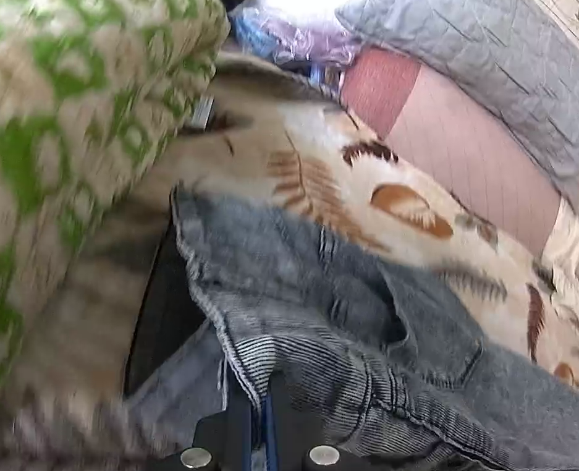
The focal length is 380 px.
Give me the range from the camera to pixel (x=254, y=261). About 23.6 centimetres.
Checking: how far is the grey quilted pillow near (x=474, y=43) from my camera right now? Roughly 53.0 centimetres.
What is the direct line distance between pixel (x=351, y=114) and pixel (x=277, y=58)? Around 14.6 centimetres.
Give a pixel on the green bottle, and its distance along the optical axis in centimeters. I can't see the green bottle here.
